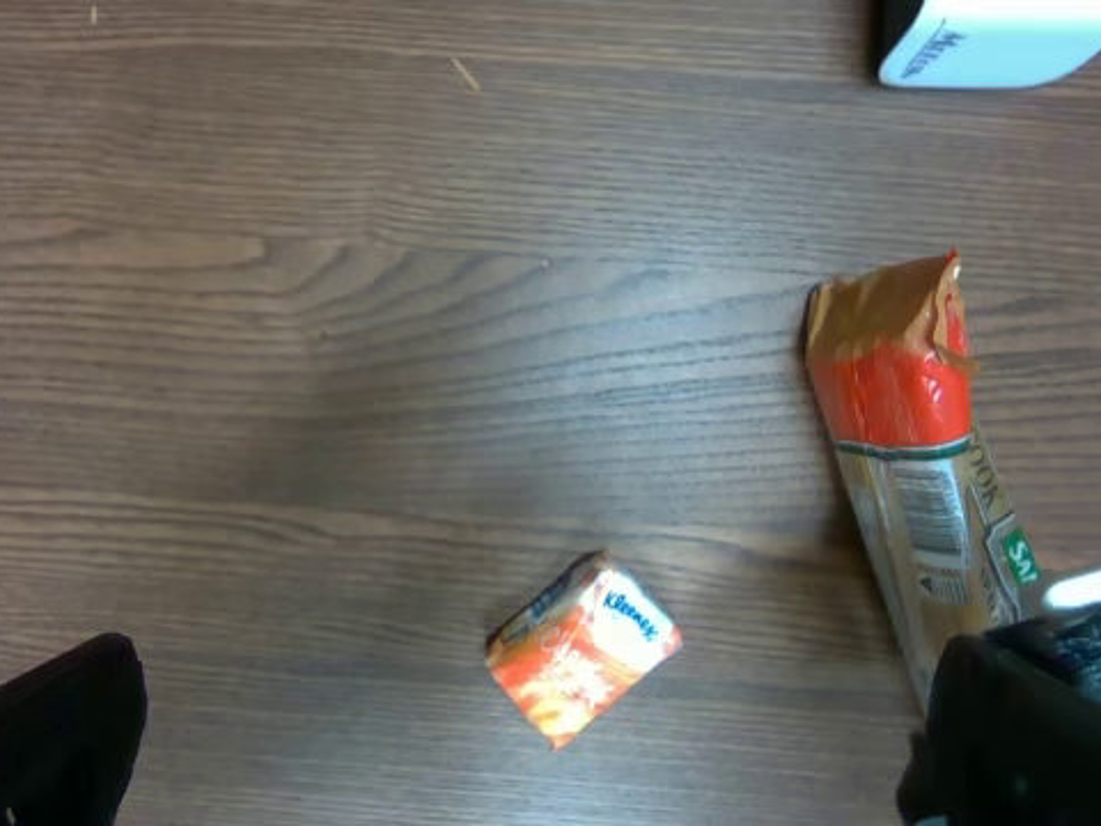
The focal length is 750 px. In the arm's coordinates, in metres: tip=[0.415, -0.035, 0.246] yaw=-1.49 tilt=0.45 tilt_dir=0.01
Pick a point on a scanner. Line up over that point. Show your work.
Scanner: at (1003, 35)
Going straight down, the gripper lands at: (505, 486)
Offset right in the picture ~ 0.202 m
Offset up in the picture ~ 0.192 m
Picture right, in the arm's axes = (cos(yaw), sin(yaw)) = (cos(-1.49), sin(-1.49)) = (0.081, -0.997)
Picture up, in the arm's axes = (-sin(yaw), cos(yaw)) = (0.997, 0.081)
Move = offset right * picture right + offset up * picture up = 0.202 * (0.081, -0.997) + 0.192 * (0.997, 0.081) = (0.208, -0.186) m
New position = tip + move = (0.415, -0.035) + (0.208, -0.186) = (0.623, -0.221) m
Distance to move = sqrt(0.208**2 + (-0.186)**2) = 0.279 m
Already lined up (within 0.02 m)? 0.279 >= 0.02, so no
